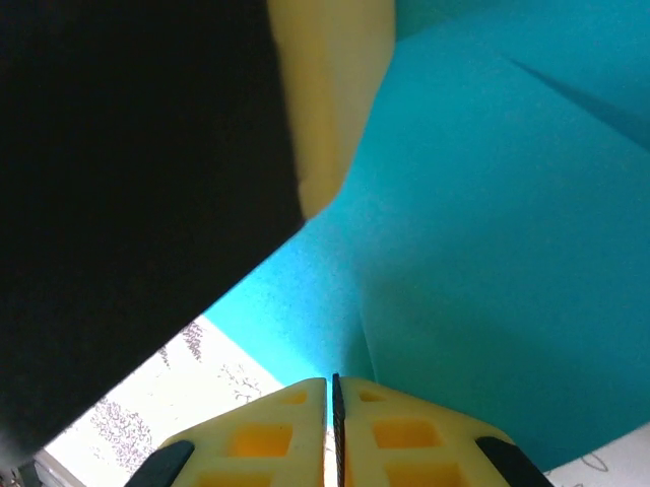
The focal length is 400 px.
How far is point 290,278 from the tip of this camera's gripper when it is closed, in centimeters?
2.9

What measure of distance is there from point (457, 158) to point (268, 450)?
60 millimetres

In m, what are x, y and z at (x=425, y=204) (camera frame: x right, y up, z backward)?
(0.017, 0.007, -0.071)

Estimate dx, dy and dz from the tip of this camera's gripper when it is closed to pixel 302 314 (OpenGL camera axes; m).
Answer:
(-0.007, 0.018, -0.003)

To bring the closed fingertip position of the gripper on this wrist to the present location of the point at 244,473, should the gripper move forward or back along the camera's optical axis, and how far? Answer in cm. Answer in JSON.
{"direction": "back", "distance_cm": 3.6}

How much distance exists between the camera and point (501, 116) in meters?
0.059

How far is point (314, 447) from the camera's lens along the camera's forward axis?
6.0 centimetres

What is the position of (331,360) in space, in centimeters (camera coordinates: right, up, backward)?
(0.1, -2.9, -9.7)

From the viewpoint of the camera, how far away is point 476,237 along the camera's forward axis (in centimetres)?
6.9

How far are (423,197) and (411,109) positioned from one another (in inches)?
0.60

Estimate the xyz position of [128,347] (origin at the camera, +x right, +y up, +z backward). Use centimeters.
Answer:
(-1.7, -0.9, -3.4)

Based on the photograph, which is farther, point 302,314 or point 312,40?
point 302,314

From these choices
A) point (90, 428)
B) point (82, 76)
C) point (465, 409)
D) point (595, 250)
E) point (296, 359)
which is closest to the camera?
point (82, 76)

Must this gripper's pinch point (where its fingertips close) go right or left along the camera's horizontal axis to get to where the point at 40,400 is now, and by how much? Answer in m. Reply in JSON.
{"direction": "left", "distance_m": 0.024}

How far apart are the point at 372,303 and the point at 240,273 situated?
0.052m

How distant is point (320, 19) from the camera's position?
3.2 cm

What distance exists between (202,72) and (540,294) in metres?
0.063

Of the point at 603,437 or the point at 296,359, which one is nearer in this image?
the point at 603,437

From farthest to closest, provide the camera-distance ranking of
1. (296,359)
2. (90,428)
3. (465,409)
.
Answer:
(90,428) > (296,359) > (465,409)

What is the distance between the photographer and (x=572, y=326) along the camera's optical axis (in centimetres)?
6.6

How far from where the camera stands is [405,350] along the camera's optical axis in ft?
0.279

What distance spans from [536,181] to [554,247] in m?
0.011

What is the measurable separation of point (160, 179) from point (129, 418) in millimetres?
181

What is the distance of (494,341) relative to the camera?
0.244 feet

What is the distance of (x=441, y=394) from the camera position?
84 millimetres

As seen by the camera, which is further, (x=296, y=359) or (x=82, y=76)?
(x=296, y=359)

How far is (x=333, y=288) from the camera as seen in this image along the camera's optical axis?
0.089 m
